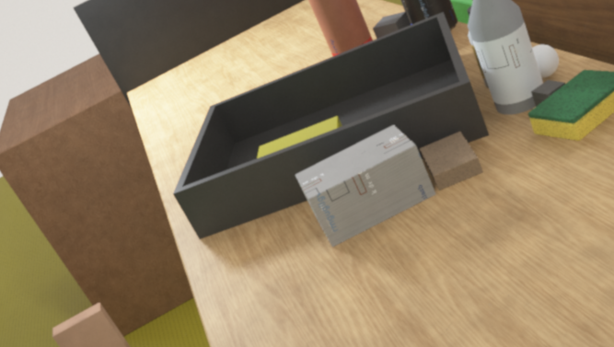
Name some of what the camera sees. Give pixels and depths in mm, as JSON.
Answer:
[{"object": "box", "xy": [365, 184], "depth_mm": 844}, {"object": "sponge", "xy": [582, 104], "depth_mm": 844}]

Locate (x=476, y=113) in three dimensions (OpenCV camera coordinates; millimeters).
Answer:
(203, -72, 923)

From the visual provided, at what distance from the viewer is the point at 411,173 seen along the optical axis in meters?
0.851

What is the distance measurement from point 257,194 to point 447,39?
341 millimetres

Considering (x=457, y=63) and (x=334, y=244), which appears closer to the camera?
(x=334, y=244)

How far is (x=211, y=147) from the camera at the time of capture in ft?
3.811

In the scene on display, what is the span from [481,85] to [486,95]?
39 millimetres

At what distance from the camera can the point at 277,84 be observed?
1.226m

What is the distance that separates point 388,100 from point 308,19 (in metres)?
0.689

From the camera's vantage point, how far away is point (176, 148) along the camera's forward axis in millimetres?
1391

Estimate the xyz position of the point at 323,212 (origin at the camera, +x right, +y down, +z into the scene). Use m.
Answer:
(0.018, 0.043, 0.845)

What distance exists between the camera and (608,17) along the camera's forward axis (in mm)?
1569

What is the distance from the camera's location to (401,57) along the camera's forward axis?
3.924 ft

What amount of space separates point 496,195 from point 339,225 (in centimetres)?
17.4

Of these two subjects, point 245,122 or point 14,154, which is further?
point 14,154

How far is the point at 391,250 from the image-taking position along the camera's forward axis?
807 mm

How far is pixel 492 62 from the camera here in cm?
92.9

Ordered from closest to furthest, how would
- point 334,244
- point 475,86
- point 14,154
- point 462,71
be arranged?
point 334,244, point 462,71, point 475,86, point 14,154
